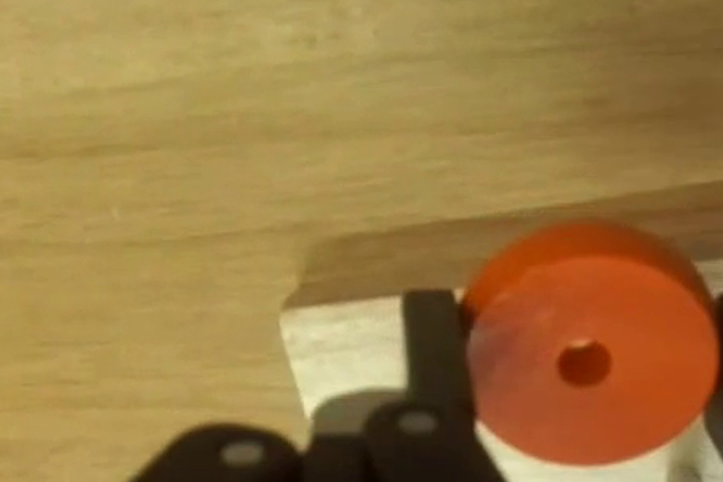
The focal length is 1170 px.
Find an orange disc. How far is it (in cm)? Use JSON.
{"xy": [592, 337], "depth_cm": 15.7}
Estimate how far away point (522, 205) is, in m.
0.209
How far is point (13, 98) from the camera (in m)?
0.233
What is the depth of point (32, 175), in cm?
23.8
